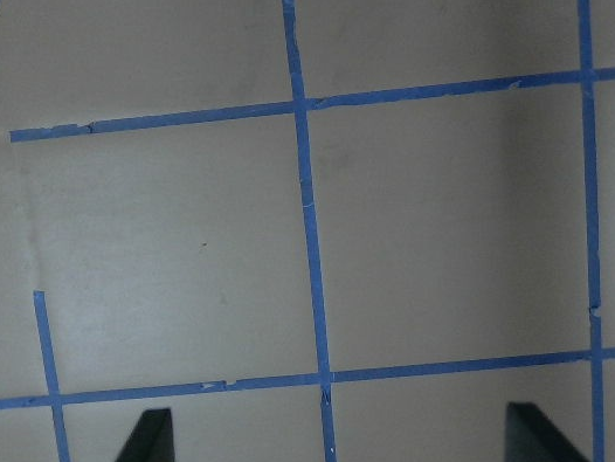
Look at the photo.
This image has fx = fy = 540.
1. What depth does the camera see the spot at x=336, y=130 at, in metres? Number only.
0.460
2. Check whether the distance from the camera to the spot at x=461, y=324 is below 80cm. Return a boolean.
true
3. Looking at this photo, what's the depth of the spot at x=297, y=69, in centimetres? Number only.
45.3
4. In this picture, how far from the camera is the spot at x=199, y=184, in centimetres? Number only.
46.7
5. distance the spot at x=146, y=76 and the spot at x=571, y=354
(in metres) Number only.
0.440
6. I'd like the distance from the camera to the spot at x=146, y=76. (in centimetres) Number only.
45.6
